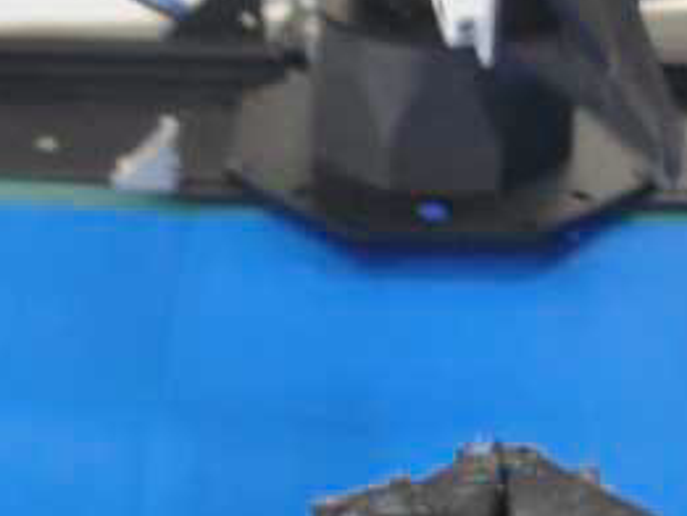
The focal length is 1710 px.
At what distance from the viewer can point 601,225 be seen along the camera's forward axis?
809mm

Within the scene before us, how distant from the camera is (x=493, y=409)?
0.675 m

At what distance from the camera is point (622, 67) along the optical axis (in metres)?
0.406

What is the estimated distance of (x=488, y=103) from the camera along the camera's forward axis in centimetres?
78.8

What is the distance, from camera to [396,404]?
0.678 metres

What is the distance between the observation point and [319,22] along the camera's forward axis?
0.810 metres

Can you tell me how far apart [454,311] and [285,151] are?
0.484 ft

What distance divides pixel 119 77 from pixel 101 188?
0.131 metres

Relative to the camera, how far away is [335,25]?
2.611 ft

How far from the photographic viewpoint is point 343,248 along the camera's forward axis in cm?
79.1

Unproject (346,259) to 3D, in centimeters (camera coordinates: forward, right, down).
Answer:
(78.3, 0.1, 0.1)

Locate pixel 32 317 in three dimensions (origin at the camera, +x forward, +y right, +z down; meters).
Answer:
(0.742, -0.131, 0.026)

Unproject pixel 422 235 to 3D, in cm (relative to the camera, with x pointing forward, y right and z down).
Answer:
(77.3, 3.5, -1.0)

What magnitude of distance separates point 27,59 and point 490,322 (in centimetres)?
35.7

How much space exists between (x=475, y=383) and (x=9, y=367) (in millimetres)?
188

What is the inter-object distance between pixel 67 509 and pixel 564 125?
0.330 metres

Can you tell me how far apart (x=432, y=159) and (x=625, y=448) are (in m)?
0.203

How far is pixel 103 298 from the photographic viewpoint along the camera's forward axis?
0.755m
